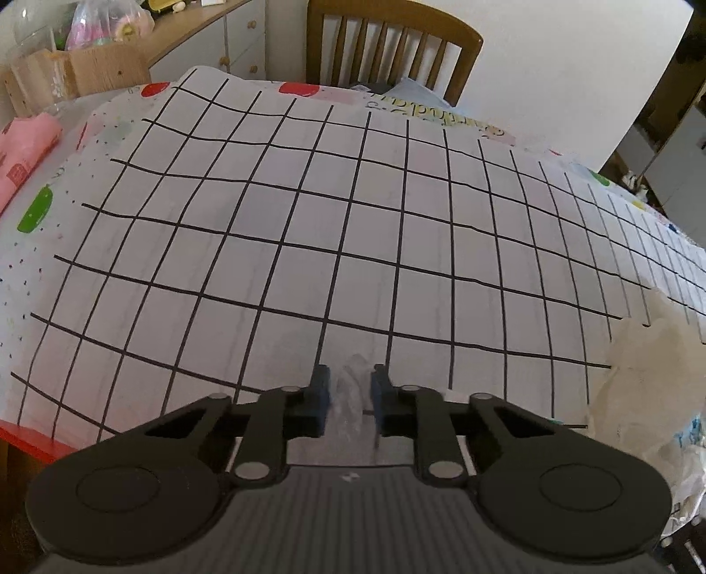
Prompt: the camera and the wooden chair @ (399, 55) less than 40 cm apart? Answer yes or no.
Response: no

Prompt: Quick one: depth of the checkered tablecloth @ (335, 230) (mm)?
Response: Roughly 217 mm from the viewpoint.

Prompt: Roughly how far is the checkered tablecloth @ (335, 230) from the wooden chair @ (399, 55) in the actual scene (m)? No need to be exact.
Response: Approximately 0.77 m.

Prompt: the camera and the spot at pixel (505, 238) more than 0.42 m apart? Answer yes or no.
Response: no

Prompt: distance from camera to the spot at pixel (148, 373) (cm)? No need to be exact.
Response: The depth is 16 cm.

